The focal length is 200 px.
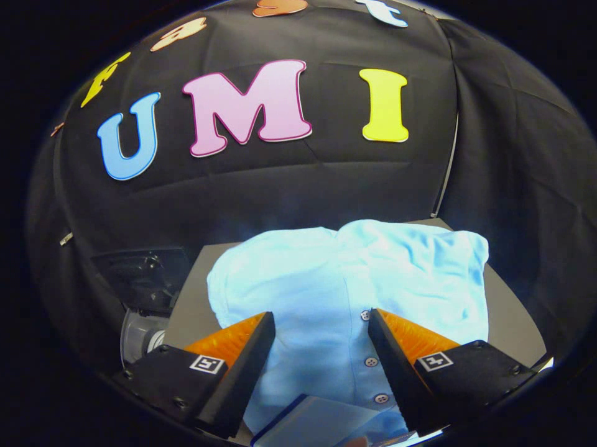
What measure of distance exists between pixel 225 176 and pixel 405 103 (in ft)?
2.01

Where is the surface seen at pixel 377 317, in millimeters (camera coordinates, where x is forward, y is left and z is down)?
(117, -52, 74)

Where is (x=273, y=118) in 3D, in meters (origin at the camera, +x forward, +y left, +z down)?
(0.498, 0.079, -0.335)

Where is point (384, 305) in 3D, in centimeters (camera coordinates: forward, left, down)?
(13.8, -6.6, 7.4)

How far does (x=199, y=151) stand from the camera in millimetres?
520

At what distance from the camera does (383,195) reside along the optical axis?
0.65m

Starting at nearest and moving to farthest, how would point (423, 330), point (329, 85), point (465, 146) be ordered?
point (423, 330), point (329, 85), point (465, 146)

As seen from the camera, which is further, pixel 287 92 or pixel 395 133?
pixel 395 133

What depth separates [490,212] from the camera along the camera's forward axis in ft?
1.52

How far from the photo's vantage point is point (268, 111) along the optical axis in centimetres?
48.5

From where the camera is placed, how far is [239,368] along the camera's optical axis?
0.225ft

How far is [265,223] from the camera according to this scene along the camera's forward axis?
66.3cm

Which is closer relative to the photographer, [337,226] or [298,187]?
[298,187]

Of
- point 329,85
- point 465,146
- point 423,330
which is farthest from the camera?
point 465,146

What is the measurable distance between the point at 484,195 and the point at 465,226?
0.17 meters

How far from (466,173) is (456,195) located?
111 millimetres

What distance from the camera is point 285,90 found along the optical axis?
0.45 m

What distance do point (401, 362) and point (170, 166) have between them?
0.70 meters

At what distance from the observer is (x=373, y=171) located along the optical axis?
1.962ft

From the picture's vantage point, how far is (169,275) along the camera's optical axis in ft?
1.11

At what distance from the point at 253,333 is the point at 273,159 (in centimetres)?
54.0

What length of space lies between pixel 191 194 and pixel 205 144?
0.588 ft
